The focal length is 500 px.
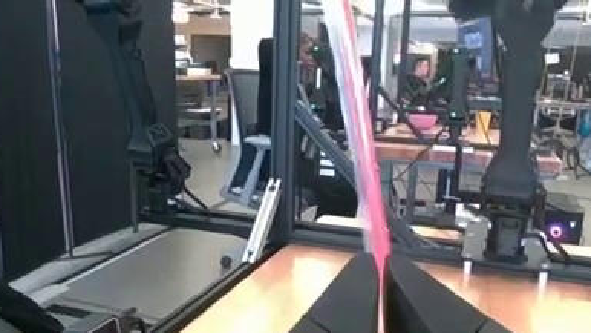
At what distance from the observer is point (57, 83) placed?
2672mm

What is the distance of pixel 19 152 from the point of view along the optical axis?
2.463 meters

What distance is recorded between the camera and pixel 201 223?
0.946 metres

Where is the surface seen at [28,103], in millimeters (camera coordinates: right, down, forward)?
(-1284, -298, 2511)

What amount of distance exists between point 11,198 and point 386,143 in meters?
1.778

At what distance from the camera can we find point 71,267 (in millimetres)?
2669

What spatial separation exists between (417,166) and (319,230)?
1.294 m

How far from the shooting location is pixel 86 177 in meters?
2.906

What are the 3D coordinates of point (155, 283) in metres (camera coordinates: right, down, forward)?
(-0.684, 0.573, 2.459)

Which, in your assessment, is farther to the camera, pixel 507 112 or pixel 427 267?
pixel 427 267

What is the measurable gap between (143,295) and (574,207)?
2.348 m

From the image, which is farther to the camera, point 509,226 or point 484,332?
point 509,226

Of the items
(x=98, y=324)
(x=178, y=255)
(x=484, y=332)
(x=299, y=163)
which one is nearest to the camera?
(x=484, y=332)

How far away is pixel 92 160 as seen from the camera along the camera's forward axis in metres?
2.938

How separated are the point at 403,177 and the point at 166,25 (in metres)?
2.125

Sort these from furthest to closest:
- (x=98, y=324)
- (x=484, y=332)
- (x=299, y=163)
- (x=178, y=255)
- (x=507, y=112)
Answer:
(x=178, y=255), (x=299, y=163), (x=507, y=112), (x=98, y=324), (x=484, y=332)

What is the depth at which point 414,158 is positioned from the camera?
80.18 inches

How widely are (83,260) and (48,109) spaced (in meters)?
0.814

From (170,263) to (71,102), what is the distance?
1.008 m

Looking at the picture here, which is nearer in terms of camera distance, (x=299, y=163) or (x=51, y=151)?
(x=299, y=163)

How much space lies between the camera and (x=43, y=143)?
2.603 metres

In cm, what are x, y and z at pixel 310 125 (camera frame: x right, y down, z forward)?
(2.5, -6.6, 82.1)

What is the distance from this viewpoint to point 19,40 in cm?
244.0
